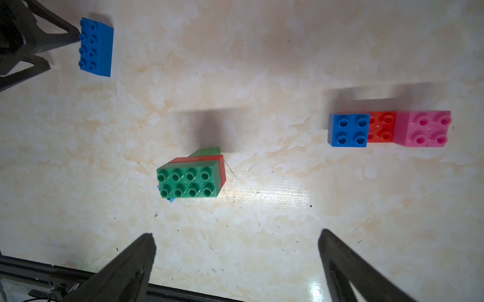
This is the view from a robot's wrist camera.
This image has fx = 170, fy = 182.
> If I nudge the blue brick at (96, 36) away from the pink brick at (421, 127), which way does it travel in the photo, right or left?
Left
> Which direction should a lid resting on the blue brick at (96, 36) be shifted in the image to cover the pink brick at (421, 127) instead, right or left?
Right
